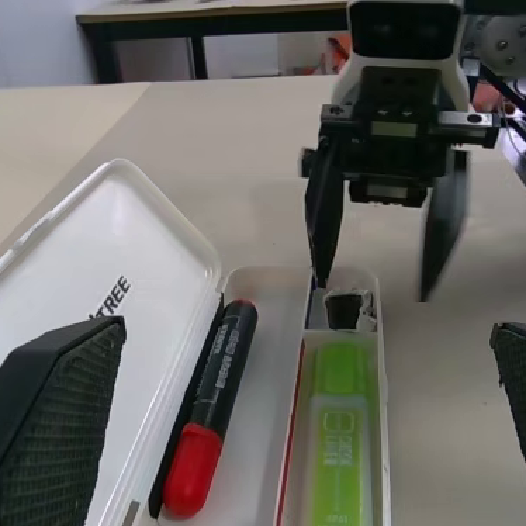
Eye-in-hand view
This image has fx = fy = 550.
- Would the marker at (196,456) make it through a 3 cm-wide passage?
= Yep
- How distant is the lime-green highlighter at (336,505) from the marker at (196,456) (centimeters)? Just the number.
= 5.6
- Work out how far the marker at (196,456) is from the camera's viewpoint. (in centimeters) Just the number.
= 21.0
